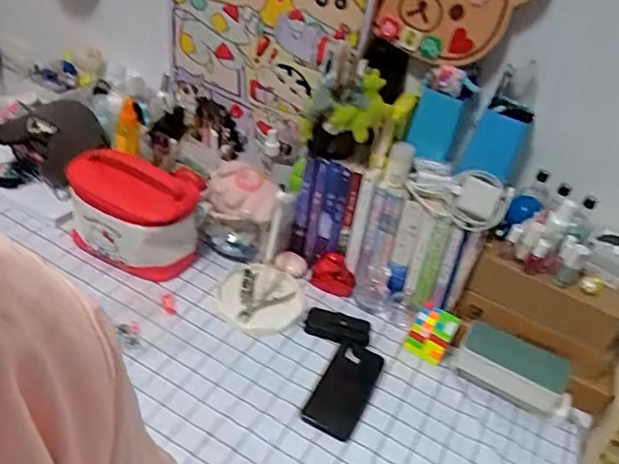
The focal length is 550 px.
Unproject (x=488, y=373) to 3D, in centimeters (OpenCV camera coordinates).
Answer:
(26.7, 21.1, 81.6)

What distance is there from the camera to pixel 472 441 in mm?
764

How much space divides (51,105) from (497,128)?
81.0 cm

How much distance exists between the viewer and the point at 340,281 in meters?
0.938

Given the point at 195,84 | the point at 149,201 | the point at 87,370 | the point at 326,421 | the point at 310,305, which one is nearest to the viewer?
the point at 87,370

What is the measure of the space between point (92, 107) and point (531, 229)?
2.665ft

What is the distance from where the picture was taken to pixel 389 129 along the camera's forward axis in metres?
0.833

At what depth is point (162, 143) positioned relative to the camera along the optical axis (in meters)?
1.039

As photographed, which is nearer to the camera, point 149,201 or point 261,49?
point 149,201

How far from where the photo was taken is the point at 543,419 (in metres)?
0.805

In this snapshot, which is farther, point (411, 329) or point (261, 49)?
point (261, 49)

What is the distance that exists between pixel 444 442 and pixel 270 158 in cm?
54.8

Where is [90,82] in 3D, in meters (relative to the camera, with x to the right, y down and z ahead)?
(-0.434, -0.296, 1.084)

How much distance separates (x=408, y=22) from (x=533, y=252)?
39.3 cm

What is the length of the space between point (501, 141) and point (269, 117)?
0.411m

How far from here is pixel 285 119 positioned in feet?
3.272

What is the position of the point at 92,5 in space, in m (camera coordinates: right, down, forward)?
(-0.423, -0.440, 1.066)

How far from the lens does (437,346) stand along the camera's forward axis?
0.839 m

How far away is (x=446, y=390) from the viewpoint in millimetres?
826

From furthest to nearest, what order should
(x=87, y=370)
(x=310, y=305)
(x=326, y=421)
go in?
(x=310, y=305) → (x=326, y=421) → (x=87, y=370)

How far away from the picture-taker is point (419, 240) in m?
0.873

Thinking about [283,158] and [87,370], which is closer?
[87,370]

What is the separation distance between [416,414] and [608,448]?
373 millimetres
